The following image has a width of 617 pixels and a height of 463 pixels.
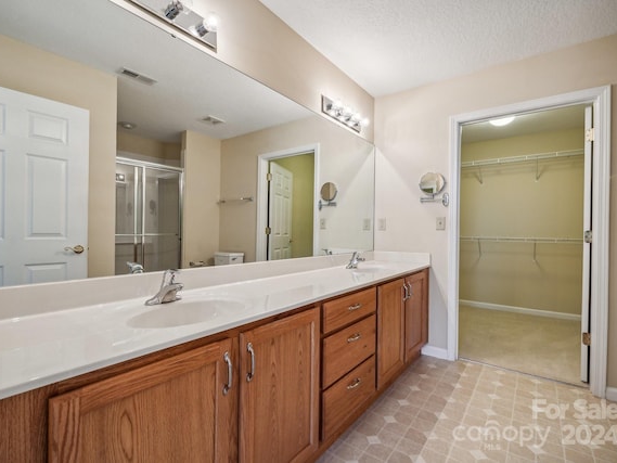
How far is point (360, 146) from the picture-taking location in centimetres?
274

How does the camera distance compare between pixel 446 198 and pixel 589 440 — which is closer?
pixel 589 440

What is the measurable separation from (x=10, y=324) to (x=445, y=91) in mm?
3008

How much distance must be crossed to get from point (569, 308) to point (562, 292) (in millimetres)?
194

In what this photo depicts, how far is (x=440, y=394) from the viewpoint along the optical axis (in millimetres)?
1999

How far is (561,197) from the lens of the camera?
3718 mm

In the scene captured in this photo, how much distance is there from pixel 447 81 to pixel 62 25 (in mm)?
2583

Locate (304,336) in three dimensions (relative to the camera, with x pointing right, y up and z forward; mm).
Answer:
(-20, -428, 1239)

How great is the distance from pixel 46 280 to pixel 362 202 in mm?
2303

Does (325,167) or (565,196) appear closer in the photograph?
(325,167)

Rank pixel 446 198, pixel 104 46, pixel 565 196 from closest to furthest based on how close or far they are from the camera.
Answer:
pixel 104 46
pixel 446 198
pixel 565 196

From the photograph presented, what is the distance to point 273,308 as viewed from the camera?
1102mm

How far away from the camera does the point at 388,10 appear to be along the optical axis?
5.85 feet

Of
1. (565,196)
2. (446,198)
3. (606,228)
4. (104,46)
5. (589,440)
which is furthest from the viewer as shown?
(565,196)

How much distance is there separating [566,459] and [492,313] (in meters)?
2.75

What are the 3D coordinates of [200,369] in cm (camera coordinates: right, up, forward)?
(-31, -39, 86)

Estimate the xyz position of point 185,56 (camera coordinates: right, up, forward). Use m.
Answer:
(-0.56, 0.79, 1.37)

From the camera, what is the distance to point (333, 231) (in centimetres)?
245

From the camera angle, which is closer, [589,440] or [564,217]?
[589,440]

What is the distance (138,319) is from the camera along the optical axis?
1024mm

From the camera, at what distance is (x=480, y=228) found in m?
4.22

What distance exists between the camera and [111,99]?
1.15m

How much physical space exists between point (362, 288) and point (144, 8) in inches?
63.1
